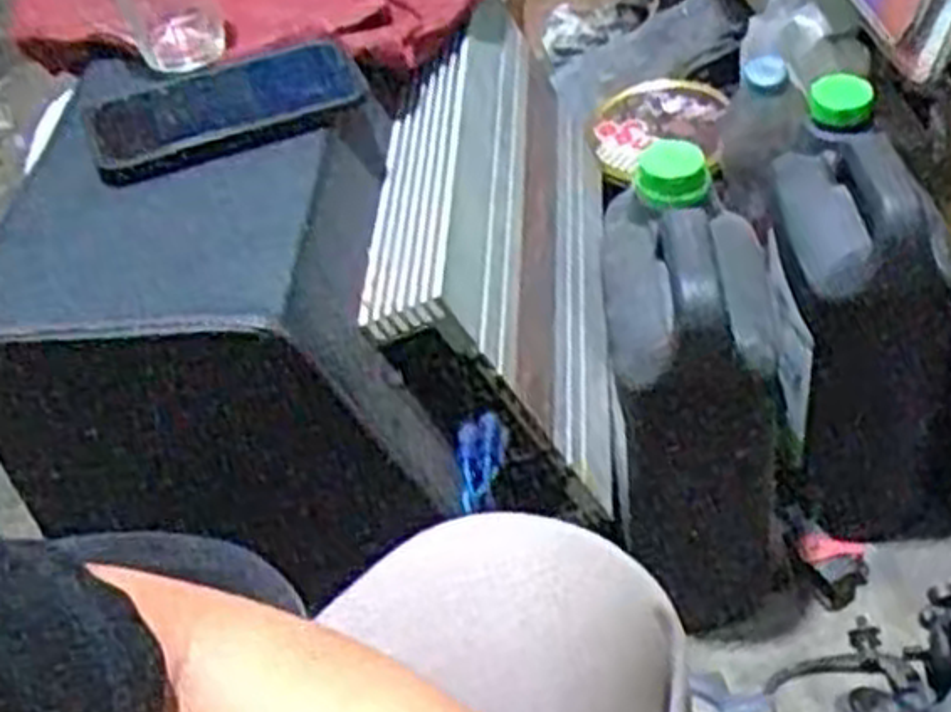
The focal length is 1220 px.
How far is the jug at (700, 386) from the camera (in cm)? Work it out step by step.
Edges: (674, 138), (713, 631)
Real span ~ 36.8 cm
Span in pixels = sqrt((713 - 674)**2 + (631 - 138)**2) = 495 px
Depth = focal length * real span / span in pixels = 1220 * 36.8 / 495 = 90.7 cm
